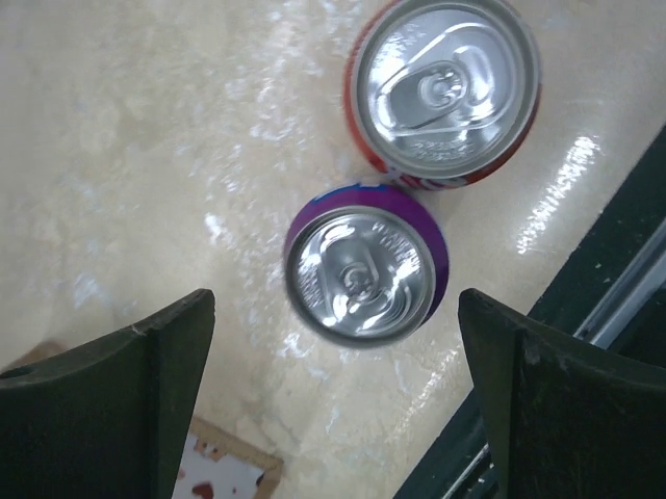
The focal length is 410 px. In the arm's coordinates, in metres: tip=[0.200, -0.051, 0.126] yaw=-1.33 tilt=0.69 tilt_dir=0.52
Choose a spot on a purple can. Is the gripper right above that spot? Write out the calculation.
Purple can: pixel (364, 273)
Going straight down, the gripper lands at: (336, 298)
Error right in the image ≈ 0.011 m
Error up in the image ≈ 0.011 m
Image right, in the arm's axes = (cos(yaw), sin(yaw)) = (cos(-1.33), sin(-1.33)) = (0.238, -0.971)
Image up, in the arm's axes = (-sin(yaw), cos(yaw)) = (0.971, 0.238)
Move = error right * image right + error up * image up = 0.011 * (0.238, -0.971) + 0.011 * (0.971, 0.238) = (0.013, -0.008) m
Target = tip + move = (0.200, -0.051) + (0.013, -0.008) = (0.213, -0.059) m
Length of the move = sqrt(0.013^2 + (-0.008)^2) = 0.015 m
Lined up (within 0.02 m)? 0.015 < 0.02, so yes
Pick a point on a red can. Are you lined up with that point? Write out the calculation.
Red can: pixel (447, 88)
Going straight down, the gripper lands at: (336, 298)
Error right in the image ≈ 0.036 m
Error up in the image ≈ 0.070 m
Image right, in the arm's axes = (cos(yaw), sin(yaw)) = (cos(-1.33), sin(-1.33)) = (0.238, -0.971)
Image up, in the arm's axes = (-sin(yaw), cos(yaw)) = (0.971, 0.238)
Move = error right * image right + error up * image up = 0.036 * (0.238, -0.971) + 0.070 * (0.971, 0.238) = (0.077, -0.018) m
Target = tip + move = (0.200, -0.051) + (0.077, -0.018) = (0.277, -0.069) m
Length of the move = sqrt(0.077^2 + (-0.018)^2) = 0.079 m
Lined up (within 0.02 m)? 0.079 >= 0.02, so no
